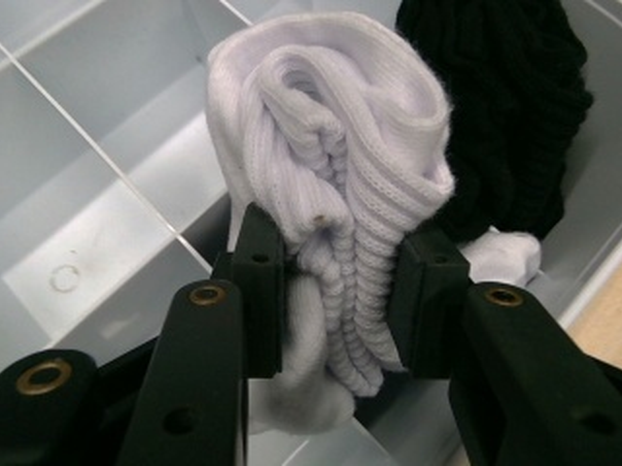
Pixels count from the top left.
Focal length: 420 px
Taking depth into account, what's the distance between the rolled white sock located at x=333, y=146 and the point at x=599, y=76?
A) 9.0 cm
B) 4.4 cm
A
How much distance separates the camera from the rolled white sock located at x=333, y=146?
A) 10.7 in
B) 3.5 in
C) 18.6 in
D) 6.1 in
B
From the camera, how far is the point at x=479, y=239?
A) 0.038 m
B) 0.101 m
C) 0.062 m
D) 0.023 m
B
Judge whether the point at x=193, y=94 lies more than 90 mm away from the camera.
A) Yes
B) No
A
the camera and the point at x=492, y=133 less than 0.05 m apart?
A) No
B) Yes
A
